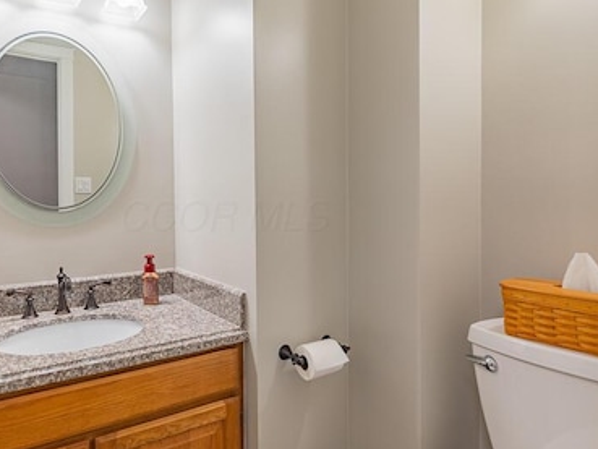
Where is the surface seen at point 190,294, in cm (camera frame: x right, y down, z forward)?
(-45, 28, 166)

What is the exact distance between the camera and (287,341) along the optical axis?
1412 millimetres

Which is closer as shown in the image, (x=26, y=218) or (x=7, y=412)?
(x=7, y=412)

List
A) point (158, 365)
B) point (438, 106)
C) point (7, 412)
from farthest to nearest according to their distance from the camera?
point (438, 106), point (158, 365), point (7, 412)

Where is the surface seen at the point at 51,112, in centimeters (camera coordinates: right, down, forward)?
(-96, -43, 147)

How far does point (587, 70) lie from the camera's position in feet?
4.45

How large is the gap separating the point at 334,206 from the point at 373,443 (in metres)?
0.81

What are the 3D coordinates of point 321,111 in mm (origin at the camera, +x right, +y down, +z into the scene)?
(65, -393, 1477)

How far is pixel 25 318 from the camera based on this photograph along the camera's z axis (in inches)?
53.2

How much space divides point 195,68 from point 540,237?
1.32 metres

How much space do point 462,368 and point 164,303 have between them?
1.08 m

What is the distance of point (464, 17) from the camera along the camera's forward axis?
1473mm

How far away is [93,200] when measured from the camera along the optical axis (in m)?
1.56

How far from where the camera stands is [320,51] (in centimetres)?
147

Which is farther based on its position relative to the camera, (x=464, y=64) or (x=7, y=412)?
(x=464, y=64)

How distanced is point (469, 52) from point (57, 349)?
1.70 metres

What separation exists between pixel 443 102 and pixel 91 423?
4.57 feet

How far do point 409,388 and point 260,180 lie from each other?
0.79 metres

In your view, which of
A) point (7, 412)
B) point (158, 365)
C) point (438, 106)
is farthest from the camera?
point (438, 106)

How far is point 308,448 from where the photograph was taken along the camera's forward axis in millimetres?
1489

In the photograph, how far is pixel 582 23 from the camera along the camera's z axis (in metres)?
1.36

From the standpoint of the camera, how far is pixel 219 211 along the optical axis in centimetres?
150
